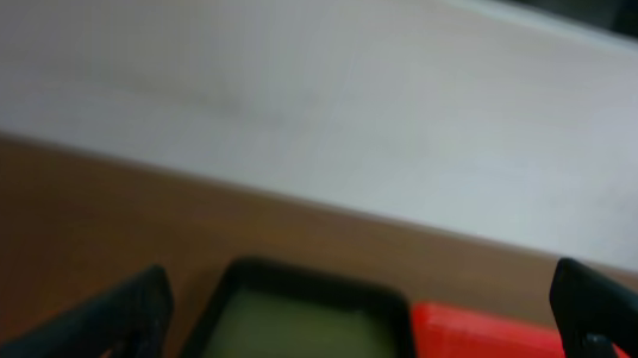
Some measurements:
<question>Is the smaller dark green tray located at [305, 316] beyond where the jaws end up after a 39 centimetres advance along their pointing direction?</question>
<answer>nope</answer>
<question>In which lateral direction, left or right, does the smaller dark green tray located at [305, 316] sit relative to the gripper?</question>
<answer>left</answer>
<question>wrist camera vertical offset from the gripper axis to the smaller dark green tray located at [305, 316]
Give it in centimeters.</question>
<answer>down: 25.7 centimetres</answer>
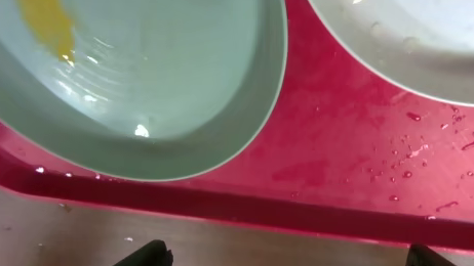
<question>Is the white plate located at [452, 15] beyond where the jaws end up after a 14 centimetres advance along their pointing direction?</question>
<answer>nope</answer>
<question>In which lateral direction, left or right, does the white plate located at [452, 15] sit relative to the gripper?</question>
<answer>right</answer>
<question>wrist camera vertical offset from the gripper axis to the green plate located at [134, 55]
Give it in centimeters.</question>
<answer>up: 3.6 centimetres</answer>
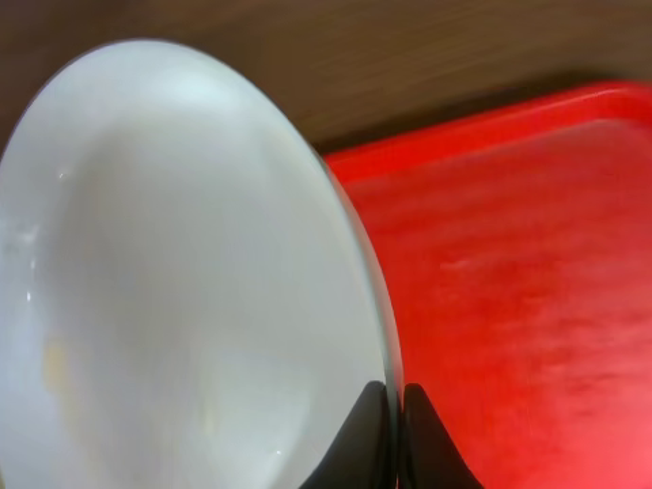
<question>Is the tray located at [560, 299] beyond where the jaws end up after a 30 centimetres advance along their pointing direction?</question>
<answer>nope</answer>
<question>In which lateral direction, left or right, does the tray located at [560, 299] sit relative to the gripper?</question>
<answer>right</answer>
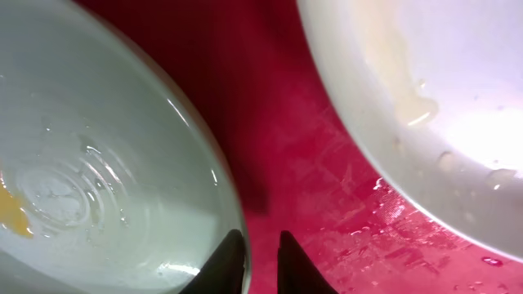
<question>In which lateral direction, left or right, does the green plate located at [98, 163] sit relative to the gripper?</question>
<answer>left</answer>
